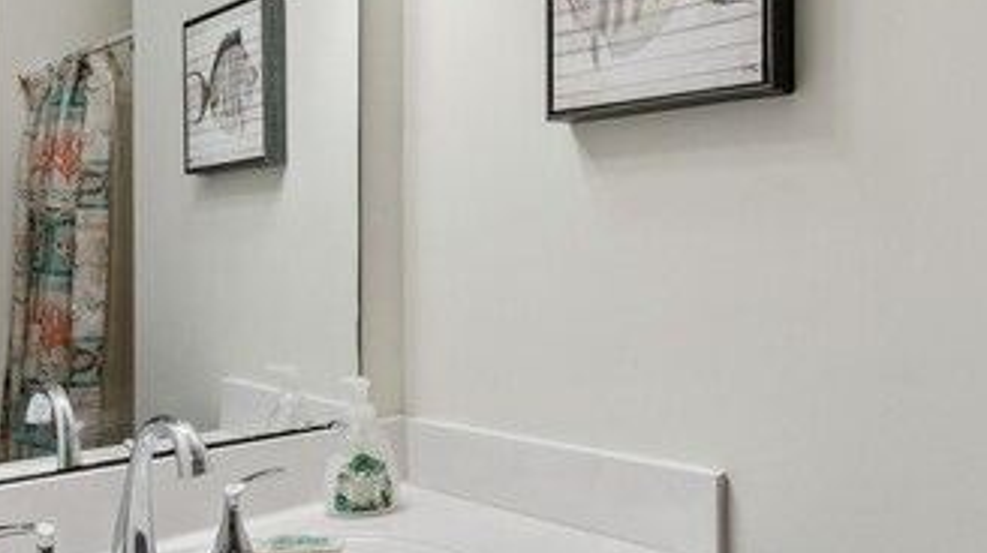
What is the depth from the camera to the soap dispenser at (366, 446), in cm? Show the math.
Edge pixels: (360, 376), (360, 517)
Physical span across the view ~ 20.1 cm
Span in the image = 517 - 376 = 141 px
Focal length ~ 920 px
Distance = focal length * physical span / span in the image = 920 * 20.1 / 141 = 131.1 cm
